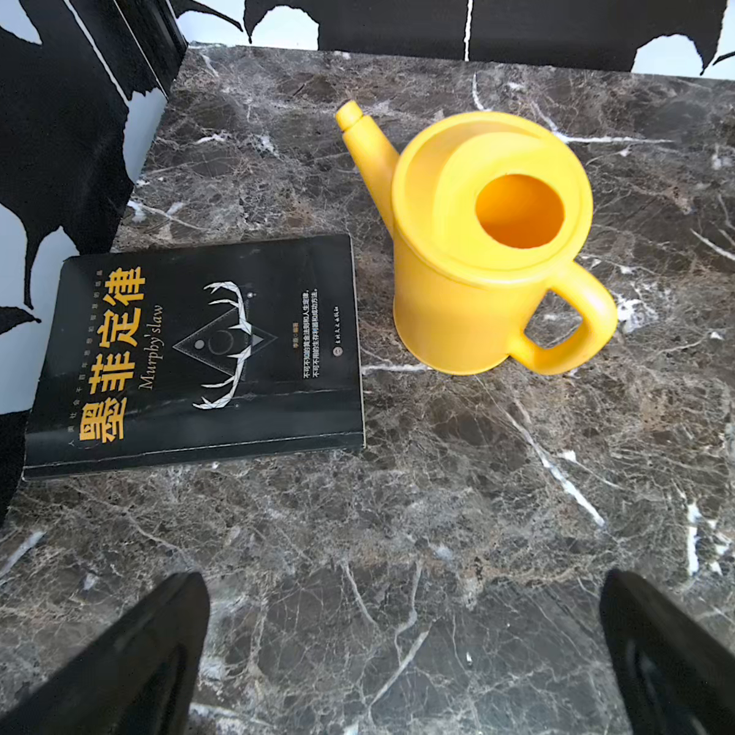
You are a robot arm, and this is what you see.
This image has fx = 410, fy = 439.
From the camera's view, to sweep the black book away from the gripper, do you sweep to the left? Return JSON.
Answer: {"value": "yes"}
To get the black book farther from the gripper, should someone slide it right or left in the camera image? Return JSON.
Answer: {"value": "left"}
